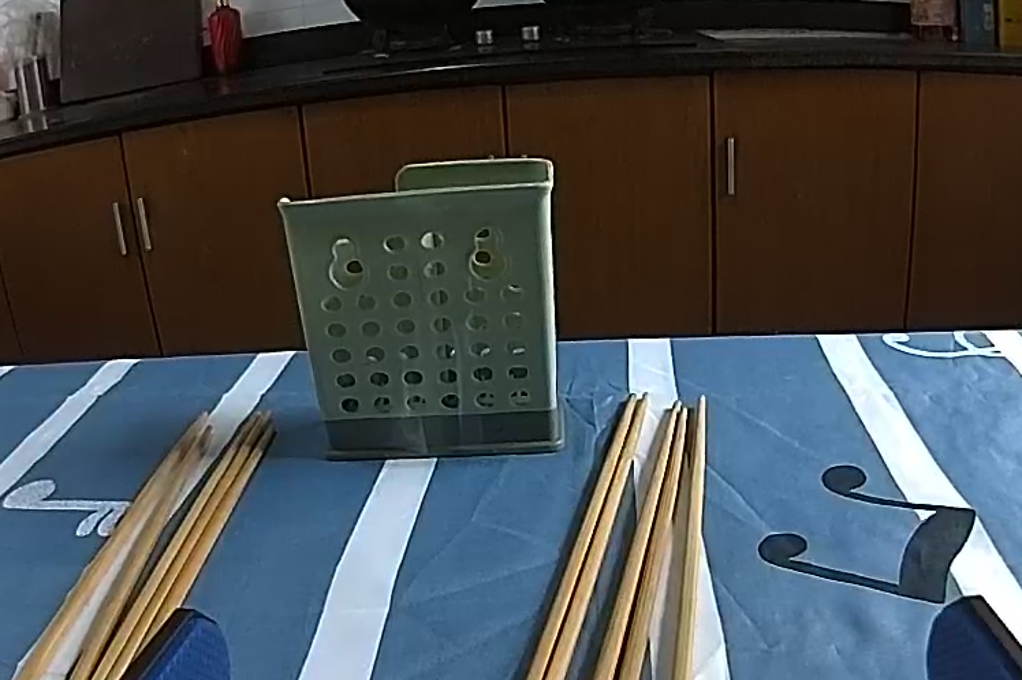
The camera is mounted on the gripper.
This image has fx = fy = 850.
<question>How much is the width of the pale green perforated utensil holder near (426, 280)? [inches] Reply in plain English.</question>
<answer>Around 5.2 inches, I'd say.</answer>
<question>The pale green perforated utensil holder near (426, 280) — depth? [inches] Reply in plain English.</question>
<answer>About 16.3 inches.</answer>
